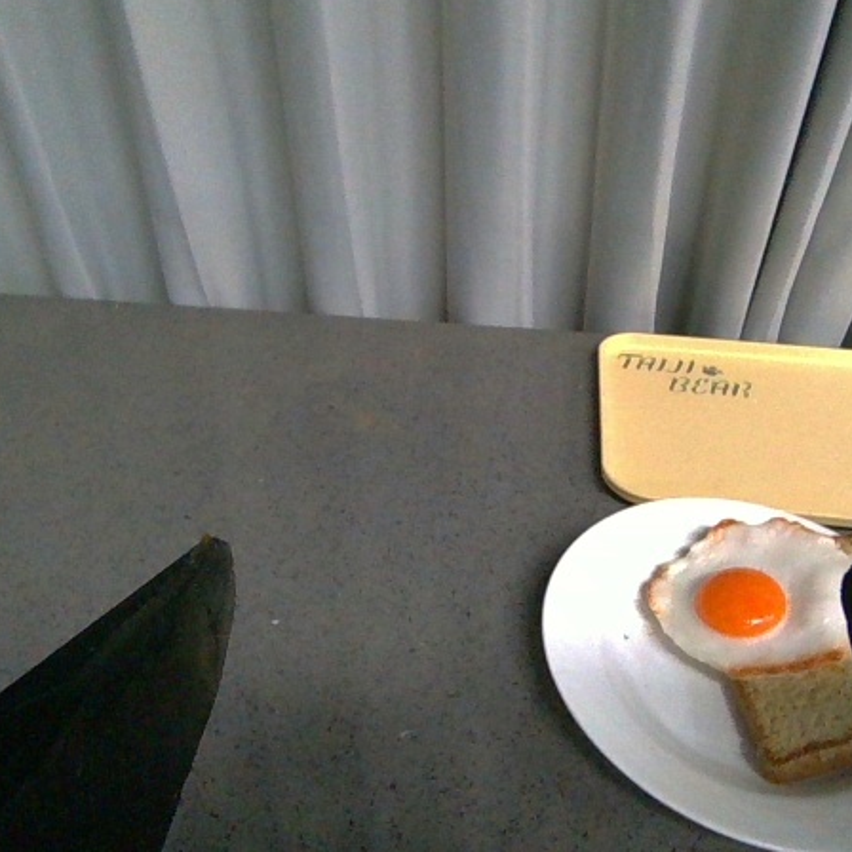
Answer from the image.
Query: Along the viewing direction, how far away is the plate at column 653, row 710? Roughly is fine. Write numbers in words.
Result: thirty-six centimetres
Query: sideways and vertical correction to aim the gripper at the plate at column 653, row 710? Roughly is fine. Write numbers in words.
Result: eight centimetres right, then twenty-three centimetres down
